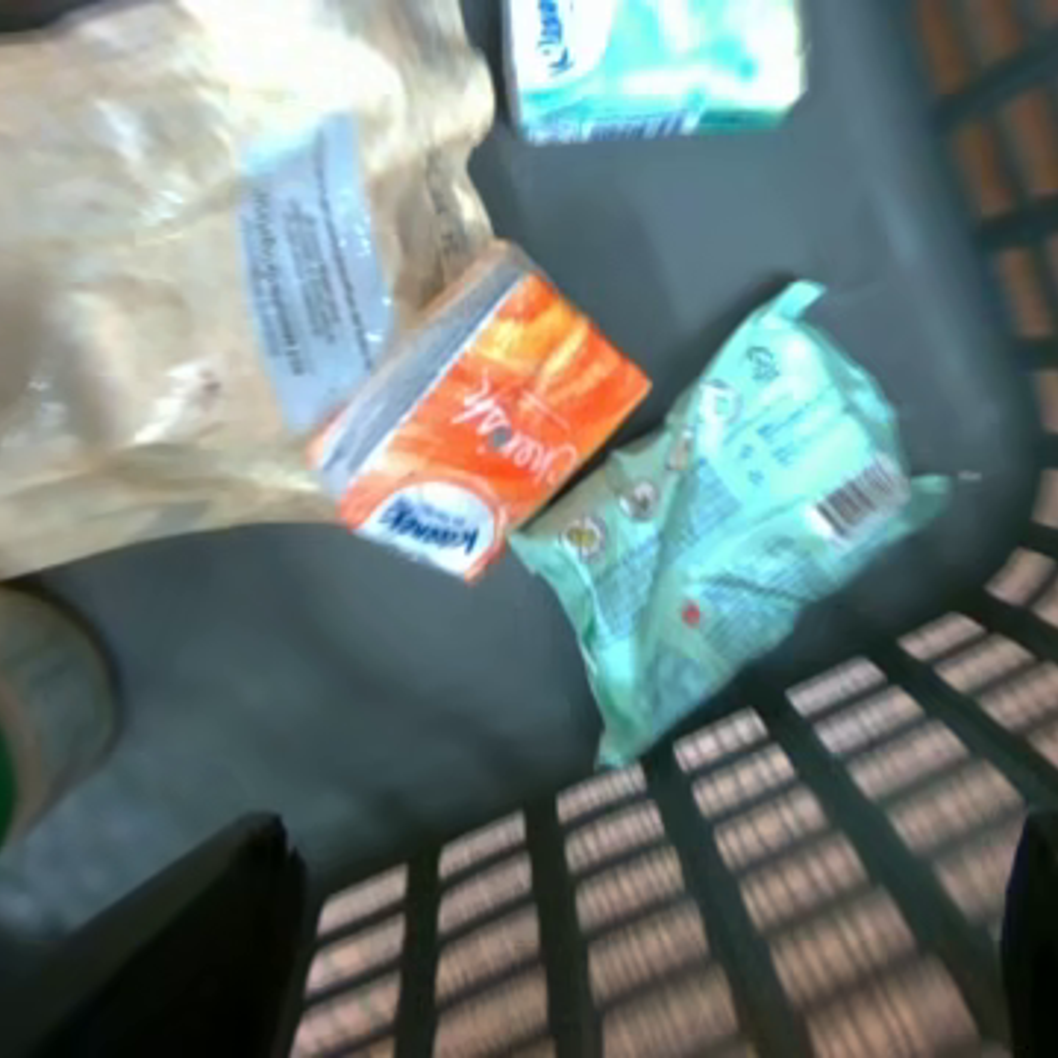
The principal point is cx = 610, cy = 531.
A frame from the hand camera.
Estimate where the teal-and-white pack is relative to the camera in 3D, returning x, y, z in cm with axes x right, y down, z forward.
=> (1.0, -12.0, 24.2)
